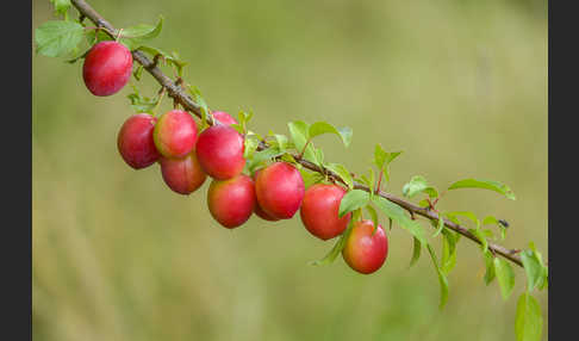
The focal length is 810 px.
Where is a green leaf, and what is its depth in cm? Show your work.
Location: (440, 277)
Opposite edges: (428, 243), (446, 303)
Size in the image = sqrt((446 - 428)^2 + (303 - 243)^2) = 63 px
True size: about 3.3 cm
Distance = focal length * true size / size in the image = 810 * 3.3 / 63 = 42.4 cm
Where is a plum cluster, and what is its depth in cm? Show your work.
Location: (226, 168)
Opposite edges: (83, 78), (384, 261)
Size in the image = sqrt((384 - 83)^2 + (261 - 78)^2) = 352 px
True size: about 18.2 cm
Distance = focal length * true size / size in the image = 810 * 18.2 / 352 = 41.9 cm
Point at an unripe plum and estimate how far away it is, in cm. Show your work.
Location: (279, 190)
Opposite edges: (276, 162), (282, 218)
Size in the image = sqrt((282 - 276)^2 + (218 - 162)^2) = 56 px
True size: about 2.9 cm
Distance = focal length * true size / size in the image = 810 * 2.9 / 56 = 41.9 cm
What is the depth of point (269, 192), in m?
0.41
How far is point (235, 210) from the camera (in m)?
0.42
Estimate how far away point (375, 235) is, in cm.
43.4
